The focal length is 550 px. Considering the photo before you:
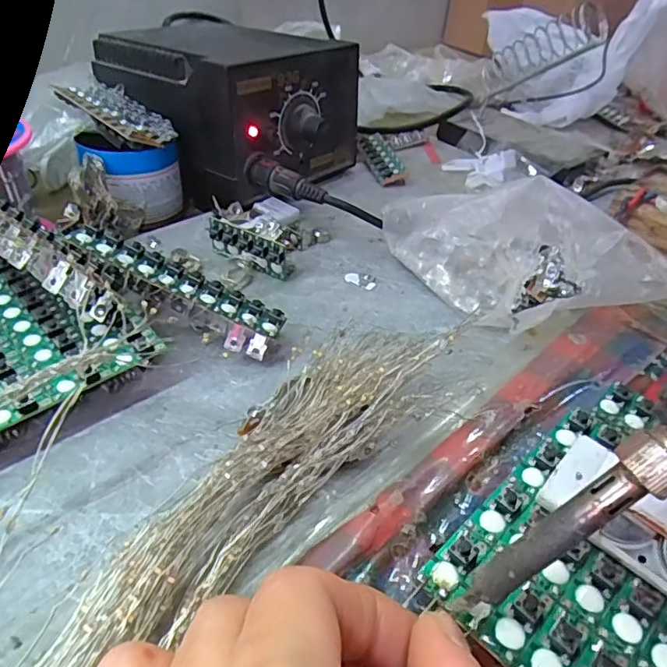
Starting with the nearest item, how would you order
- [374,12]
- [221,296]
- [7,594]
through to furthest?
1. [7,594]
2. [221,296]
3. [374,12]

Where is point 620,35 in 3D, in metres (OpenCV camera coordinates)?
(0.261, -0.271, 0.499)

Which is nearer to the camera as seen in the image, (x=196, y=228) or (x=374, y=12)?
(x=196, y=228)

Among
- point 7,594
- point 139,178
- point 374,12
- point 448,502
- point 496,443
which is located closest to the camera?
point 7,594

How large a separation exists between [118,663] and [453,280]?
0.23m

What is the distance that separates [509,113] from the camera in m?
0.50

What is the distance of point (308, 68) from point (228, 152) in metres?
0.07

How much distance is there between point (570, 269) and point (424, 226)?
0.287ft

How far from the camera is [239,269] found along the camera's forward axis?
11.25 inches

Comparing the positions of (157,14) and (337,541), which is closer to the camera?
(337,541)

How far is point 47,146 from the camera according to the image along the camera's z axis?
0.31 meters

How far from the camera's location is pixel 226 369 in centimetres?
23.0

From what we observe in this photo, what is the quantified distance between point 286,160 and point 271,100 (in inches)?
1.57

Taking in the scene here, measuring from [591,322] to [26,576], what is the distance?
0.838 feet

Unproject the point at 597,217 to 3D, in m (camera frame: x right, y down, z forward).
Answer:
(0.123, -0.054, 0.256)

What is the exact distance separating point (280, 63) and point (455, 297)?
162 mm

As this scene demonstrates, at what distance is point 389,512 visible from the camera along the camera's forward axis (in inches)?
7.01

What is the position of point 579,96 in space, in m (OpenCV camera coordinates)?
(0.218, -0.210, 0.485)

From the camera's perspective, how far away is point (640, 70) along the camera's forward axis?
0.51 m

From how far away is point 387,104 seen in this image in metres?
0.44

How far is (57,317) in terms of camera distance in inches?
8.46

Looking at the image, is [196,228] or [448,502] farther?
[196,228]

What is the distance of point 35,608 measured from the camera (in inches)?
6.00
